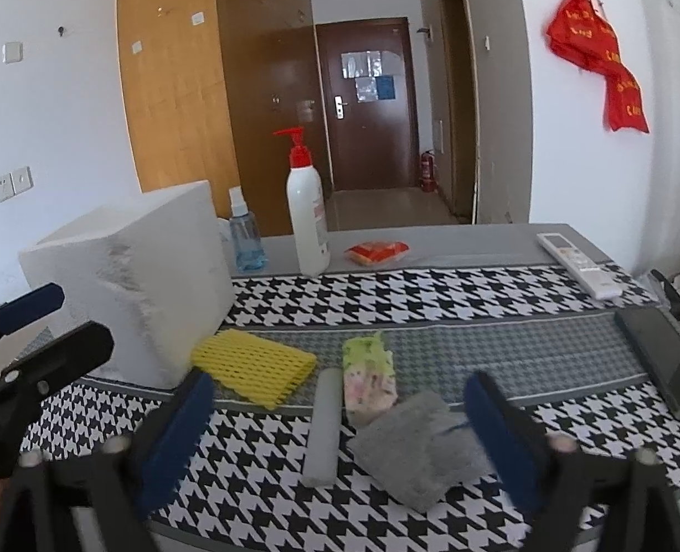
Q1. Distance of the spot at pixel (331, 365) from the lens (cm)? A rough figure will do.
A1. The depth is 30 centimetres.

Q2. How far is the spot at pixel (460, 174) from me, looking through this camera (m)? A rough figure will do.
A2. Roughly 2.64 metres.

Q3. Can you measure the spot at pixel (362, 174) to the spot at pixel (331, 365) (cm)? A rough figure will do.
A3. Roughly 375 centimetres.

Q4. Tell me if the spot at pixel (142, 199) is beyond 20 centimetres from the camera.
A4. Yep.

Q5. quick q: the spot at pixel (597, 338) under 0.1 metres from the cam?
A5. Nope.

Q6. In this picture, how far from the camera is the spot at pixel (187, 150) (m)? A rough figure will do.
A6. 1.40 metres or so.

